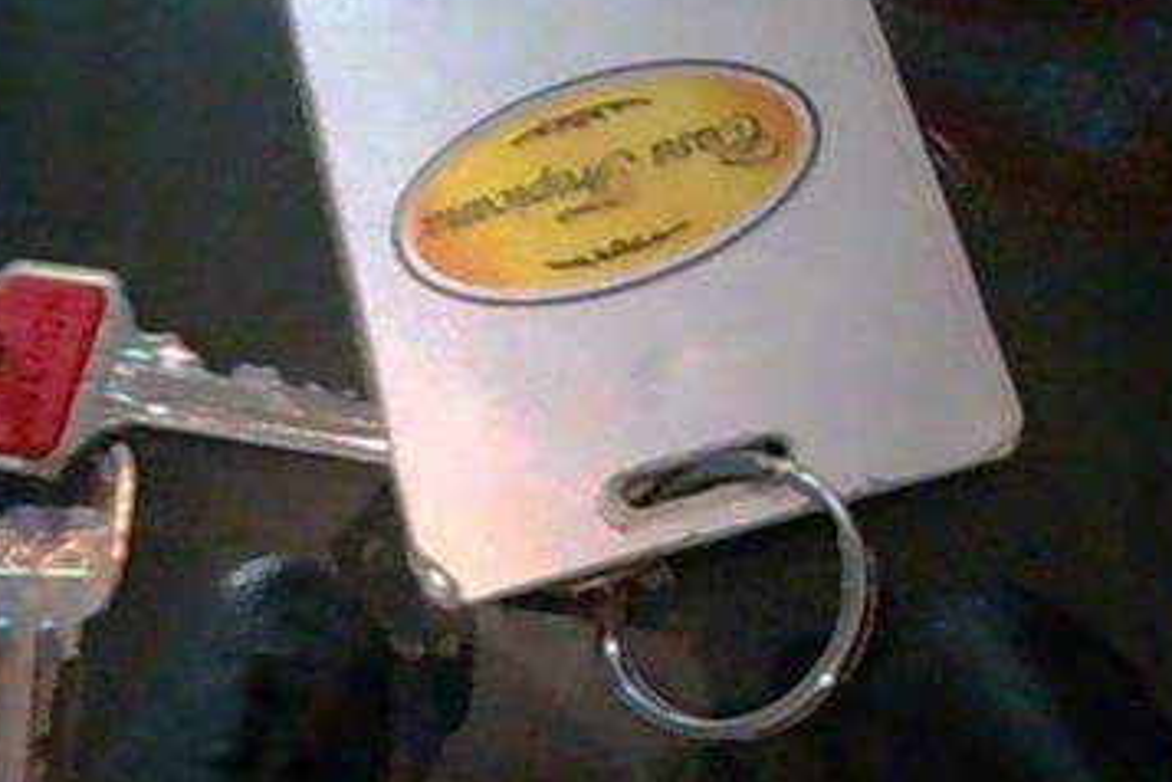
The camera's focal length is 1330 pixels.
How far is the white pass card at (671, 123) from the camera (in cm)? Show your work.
Actual size ≈ 5.0 cm
Endpoints: (337, 220), (889, 61)
Apparent size = √((889 - 337)² + (220 - 61)²) = 574 px
Distance from the camera = focal length × actual size / apparent size = 1330 × 5.0 / 574 = 11.6 cm
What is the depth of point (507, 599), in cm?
11.8
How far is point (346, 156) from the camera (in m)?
0.122
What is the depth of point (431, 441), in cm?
11.2
